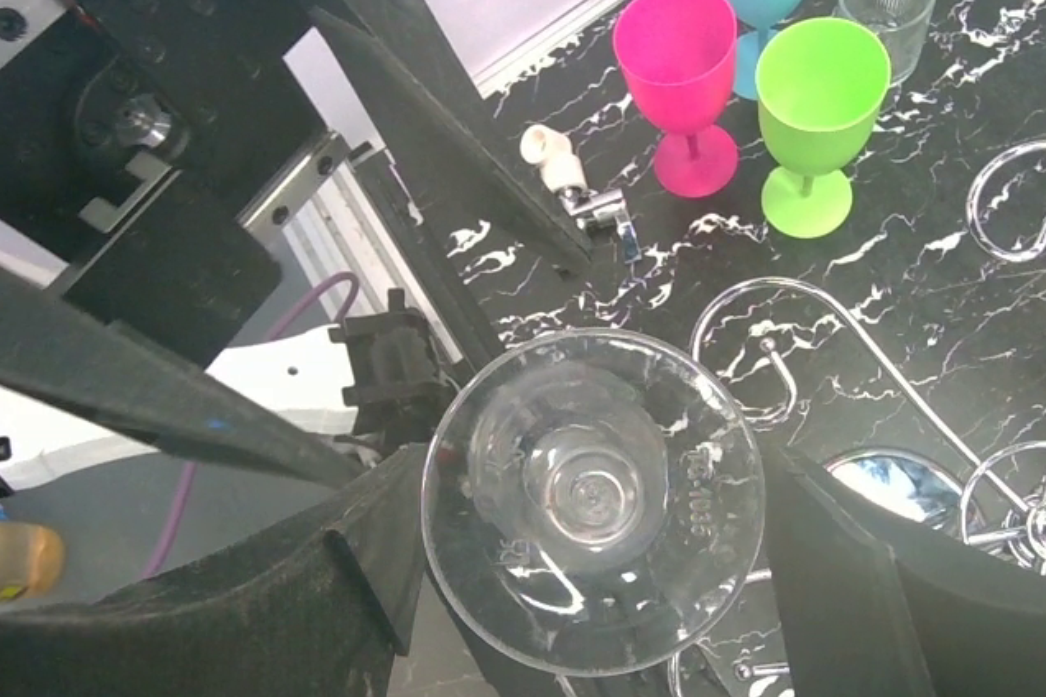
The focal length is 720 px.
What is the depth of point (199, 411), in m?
0.148
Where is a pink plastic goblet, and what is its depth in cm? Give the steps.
Position in the image: (673, 33)
Opposite edges: (629, 90), (731, 89)
Apparent size = sqrt((731 - 629)^2 + (90 - 89)^2) = 102 px
Real size: about 7.1 cm
Depth = focal length * real size / apparent size = 720 * 7.1 / 102 = 50.1 cm
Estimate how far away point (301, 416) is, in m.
0.464
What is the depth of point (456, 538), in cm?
13.9
